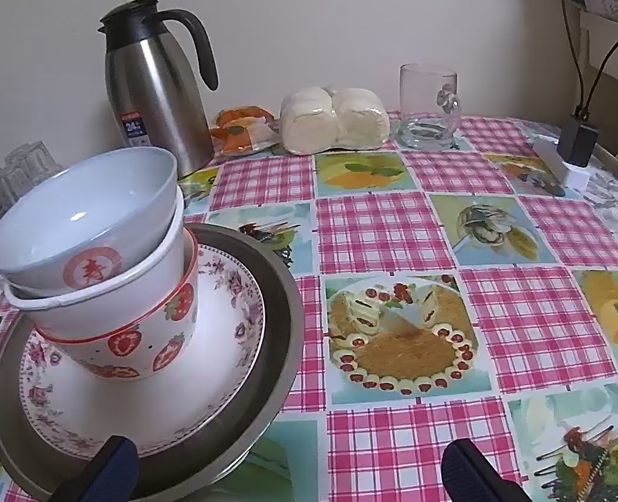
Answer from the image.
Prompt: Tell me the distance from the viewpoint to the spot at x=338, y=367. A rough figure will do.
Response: 243 millimetres

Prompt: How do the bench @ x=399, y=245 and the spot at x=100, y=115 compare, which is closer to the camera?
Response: the bench @ x=399, y=245

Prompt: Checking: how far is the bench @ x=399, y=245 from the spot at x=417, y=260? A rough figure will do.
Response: 25 millimetres

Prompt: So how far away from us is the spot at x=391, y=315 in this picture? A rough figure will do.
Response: 275 millimetres

